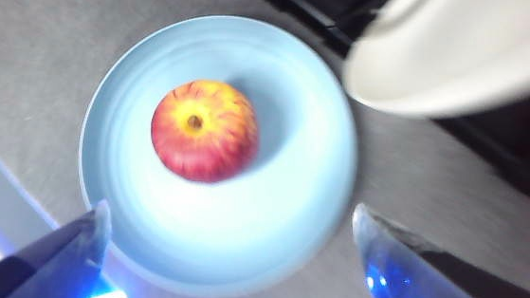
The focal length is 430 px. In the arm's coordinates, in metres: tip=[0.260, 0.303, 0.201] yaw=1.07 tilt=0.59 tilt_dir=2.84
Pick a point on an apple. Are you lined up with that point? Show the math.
Apple: at (204, 128)
Where the gripper would land: (263, 220)
Offset right in the image ~ -0.032 m
Offset up in the image ~ 0.053 m
Image right, in the arm's axes = (cos(yaw), sin(yaw)) = (cos(1.07), sin(1.07)) = (0.480, 0.877)
Image up, in the arm's axes = (-sin(yaw), cos(yaw)) = (-0.877, 0.480)
Move = offset right * image right + offset up * image up = -0.032 * (0.480, 0.877) + 0.053 * (-0.877, 0.480) = (-0.062, -0.003) m
New position = tip + move = (0.260, 0.303) + (-0.062, -0.003) = (0.198, 0.300) m
Distance to move = sqrt((-0.062)**2 + (-0.003)**2) = 0.062 m
Lined up (within 0.02 m)? 0.062 >= 0.02, so no
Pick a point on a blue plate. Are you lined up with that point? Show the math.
Blue plate: at (229, 237)
Where the gripper would land: (263, 220)
Offset right in the image ~ -0.025 m
Offset up in the image ~ -0.013 m
Image right, in the arm's axes = (cos(yaw), sin(yaw)) = (cos(1.07), sin(1.07)) = (0.480, 0.877)
Image up, in the arm's axes = (-sin(yaw), cos(yaw)) = (-0.877, 0.480)
Move = offset right * image right + offset up * image up = -0.025 * (0.480, 0.877) + (-0.013) * (-0.877, 0.480) = (-0.001, -0.028) m
New position = tip + move = (0.260, 0.303) + (-0.001, -0.028) = (0.259, 0.275) m
Distance to move = sqrt((-0.001)**2 + (-0.028)**2) = 0.028 m
Lined up (within 0.02 m)? 0.028 >= 0.02, so no
